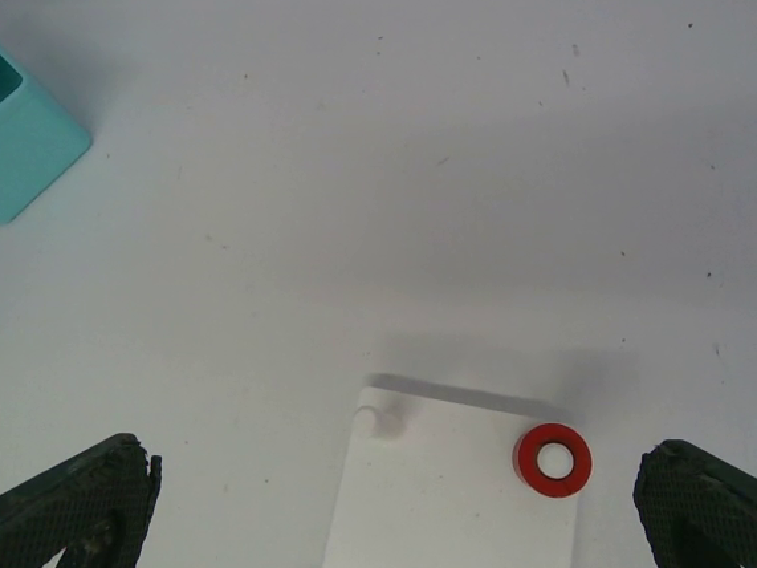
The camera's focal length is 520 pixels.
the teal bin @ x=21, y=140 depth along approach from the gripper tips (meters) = 0.283
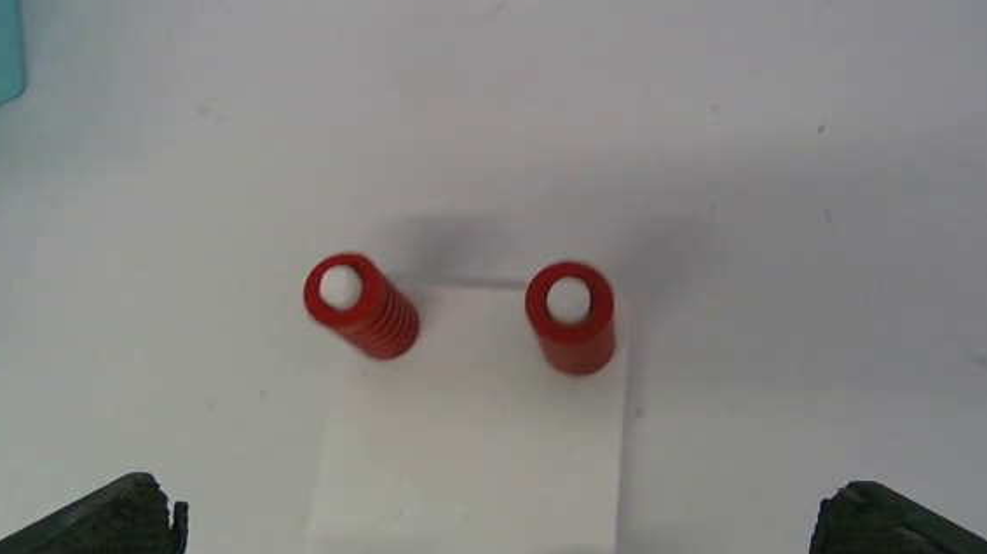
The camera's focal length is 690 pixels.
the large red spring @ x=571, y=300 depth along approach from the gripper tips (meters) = 0.128
